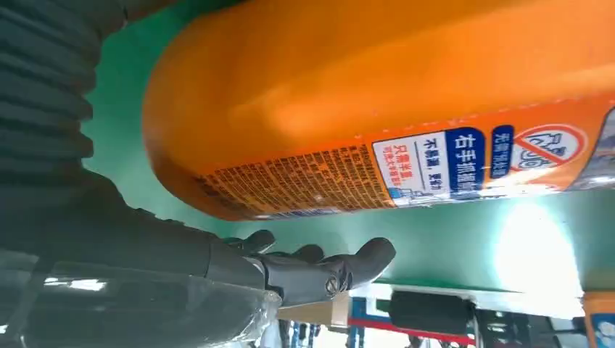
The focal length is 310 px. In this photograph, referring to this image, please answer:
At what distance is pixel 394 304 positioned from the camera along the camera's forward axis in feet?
3.187

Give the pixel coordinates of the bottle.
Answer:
[377, 109]
